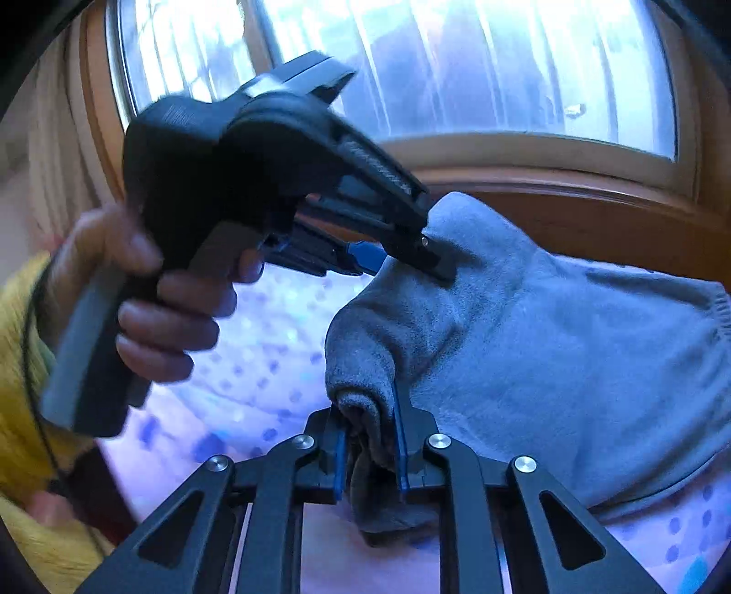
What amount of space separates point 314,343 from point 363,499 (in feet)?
0.682

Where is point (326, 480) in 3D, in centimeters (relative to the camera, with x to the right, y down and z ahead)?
(-1.1, 4.7, 6.7)

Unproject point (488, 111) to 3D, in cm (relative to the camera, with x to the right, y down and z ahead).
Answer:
(20.2, -33.2, 34.9)

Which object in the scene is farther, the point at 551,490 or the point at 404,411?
the point at 404,411

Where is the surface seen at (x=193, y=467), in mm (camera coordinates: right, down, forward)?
(-172, 155, 204)

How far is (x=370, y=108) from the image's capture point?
41.9cm

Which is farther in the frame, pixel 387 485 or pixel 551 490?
pixel 387 485

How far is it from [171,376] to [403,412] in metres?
0.100

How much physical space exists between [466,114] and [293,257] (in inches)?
16.56

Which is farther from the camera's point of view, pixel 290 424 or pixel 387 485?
pixel 290 424

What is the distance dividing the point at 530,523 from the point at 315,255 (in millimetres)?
162

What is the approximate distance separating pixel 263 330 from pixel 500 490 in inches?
12.89

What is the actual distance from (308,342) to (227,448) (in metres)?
0.145

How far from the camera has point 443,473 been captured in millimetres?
67

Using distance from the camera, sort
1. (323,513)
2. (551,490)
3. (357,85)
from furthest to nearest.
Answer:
(357,85) > (323,513) > (551,490)

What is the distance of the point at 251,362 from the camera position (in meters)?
0.301

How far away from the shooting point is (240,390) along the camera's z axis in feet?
0.897

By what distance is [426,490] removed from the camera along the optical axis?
0.063 metres

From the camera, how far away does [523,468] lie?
0.061 meters

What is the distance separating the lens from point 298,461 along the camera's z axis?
69mm

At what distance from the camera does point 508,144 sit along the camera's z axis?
32.2 cm

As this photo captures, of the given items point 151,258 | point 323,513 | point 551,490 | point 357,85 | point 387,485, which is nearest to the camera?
point 551,490

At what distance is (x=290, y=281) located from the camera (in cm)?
40.8
